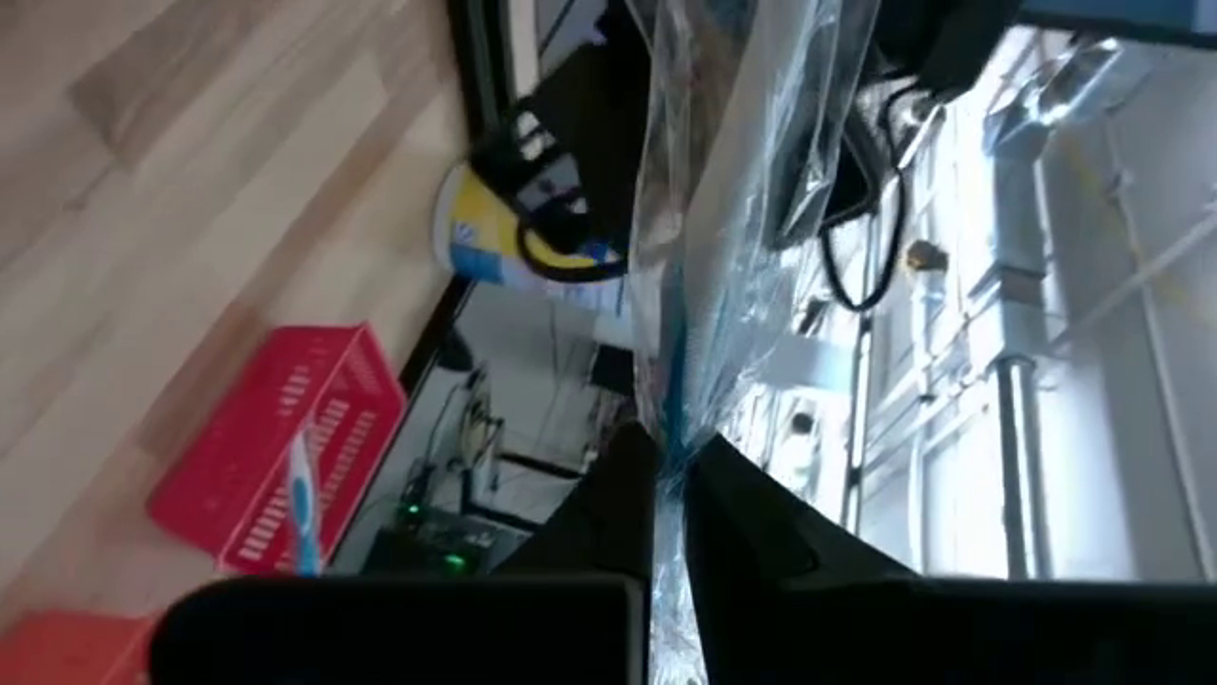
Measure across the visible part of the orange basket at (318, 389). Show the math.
Real size ≈ 14.8 cm
Opposite edges: (215, 558), (375, 343)
Size in the image = √((375 - 215)² + (558 - 343)²) = 268 px
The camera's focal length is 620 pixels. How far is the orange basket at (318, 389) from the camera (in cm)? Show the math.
Depth = focal length × real size / size in the image = 620 × 14.8 / 268 = 34.2 cm
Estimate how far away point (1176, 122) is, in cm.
298.3
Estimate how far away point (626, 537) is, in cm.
6.6
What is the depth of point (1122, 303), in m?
2.969
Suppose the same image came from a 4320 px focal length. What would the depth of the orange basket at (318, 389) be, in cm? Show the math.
Depth = focal length × real size / size in the image = 4320 × 14.8 / 268 = 238.6 cm
